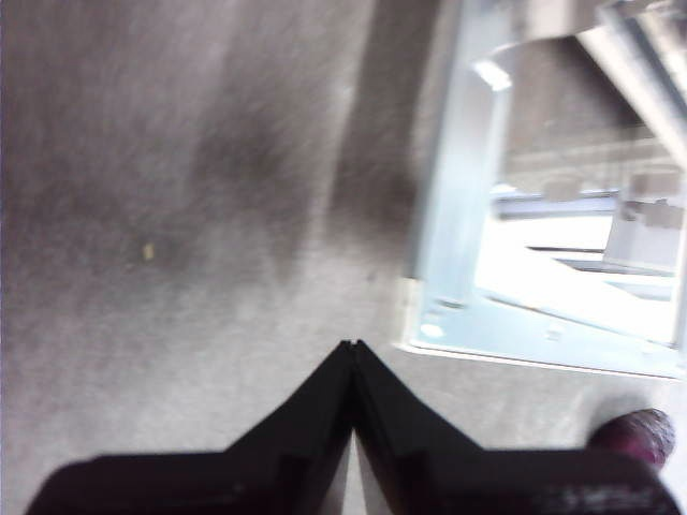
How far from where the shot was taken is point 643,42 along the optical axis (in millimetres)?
238

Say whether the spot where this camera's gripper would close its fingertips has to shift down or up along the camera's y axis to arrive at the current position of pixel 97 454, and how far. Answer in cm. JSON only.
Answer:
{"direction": "down", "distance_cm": 2.2}

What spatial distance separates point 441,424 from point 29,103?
112 mm

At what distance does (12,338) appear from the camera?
0.372 feet

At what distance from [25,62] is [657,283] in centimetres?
34.0

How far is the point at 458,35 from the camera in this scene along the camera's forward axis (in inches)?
5.41

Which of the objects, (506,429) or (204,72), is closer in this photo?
(204,72)

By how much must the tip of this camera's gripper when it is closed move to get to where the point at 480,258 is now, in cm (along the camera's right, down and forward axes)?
(3.8, -3.0, 2.6)

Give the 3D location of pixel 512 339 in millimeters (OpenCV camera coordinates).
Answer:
(54, 27, 163)

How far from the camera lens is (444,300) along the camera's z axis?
13.7 centimetres

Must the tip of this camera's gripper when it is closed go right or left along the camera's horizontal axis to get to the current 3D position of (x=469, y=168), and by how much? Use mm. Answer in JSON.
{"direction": "right", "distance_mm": 33}

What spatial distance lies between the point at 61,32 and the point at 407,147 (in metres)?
0.12

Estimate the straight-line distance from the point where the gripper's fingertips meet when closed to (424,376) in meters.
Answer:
0.11

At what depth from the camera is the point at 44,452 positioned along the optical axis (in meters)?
0.12

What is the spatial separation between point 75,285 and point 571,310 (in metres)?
0.18

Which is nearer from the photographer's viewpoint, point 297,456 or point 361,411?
point 297,456

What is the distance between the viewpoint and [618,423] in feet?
1.21

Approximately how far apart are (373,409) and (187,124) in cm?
9.2

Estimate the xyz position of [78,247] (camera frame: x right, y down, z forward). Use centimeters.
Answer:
(-6.7, -0.3, 12.0)

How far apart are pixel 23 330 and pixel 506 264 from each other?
13.8 cm

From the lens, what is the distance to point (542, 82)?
0.839 ft

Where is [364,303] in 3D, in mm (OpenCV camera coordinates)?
(5, 17, 189)

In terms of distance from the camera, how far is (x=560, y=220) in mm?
288

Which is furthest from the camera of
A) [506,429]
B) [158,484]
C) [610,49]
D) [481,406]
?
[506,429]

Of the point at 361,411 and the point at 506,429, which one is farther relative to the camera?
the point at 506,429

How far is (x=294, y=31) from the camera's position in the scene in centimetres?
15.3

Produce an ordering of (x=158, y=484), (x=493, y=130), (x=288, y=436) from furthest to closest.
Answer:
(x=493, y=130), (x=288, y=436), (x=158, y=484)
